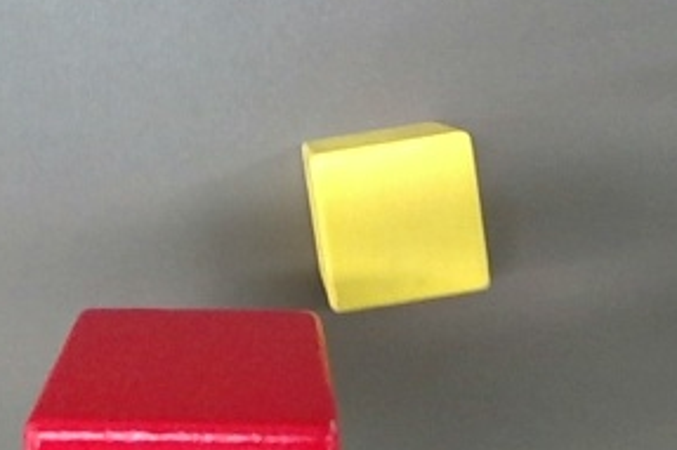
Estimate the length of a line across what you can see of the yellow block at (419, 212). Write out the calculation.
Physical size ≈ 5.1 cm
Edges: (313, 228), (481, 204)
Size in pixels = sqrt((481 - 313)^2 + (228 - 204)^2) = 170 px
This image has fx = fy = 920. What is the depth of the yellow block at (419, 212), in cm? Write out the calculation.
Distance from the camera = focal length * physical size / size in pixels = 920 * 5.1 / 170 = 27.6 cm
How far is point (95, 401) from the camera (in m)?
0.152
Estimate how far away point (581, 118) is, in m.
0.318
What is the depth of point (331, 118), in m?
0.319
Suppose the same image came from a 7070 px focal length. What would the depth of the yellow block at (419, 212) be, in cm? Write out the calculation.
Distance from the camera = focal length * physical size / size in pixels = 7070 * 5.1 / 170 = 212.1 cm
